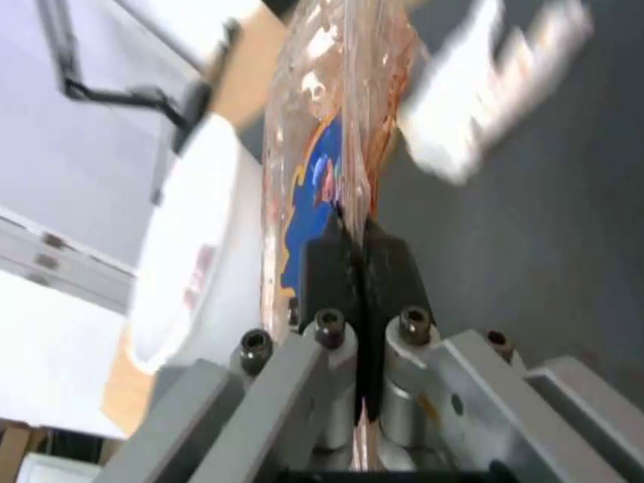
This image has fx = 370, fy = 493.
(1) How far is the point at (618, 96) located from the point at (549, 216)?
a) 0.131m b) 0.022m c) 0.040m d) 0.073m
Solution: d) 0.073m
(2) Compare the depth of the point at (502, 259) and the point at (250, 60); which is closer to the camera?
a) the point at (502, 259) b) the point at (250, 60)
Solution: a) the point at (502, 259)
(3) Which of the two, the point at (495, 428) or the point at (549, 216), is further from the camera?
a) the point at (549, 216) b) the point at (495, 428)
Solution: a) the point at (549, 216)
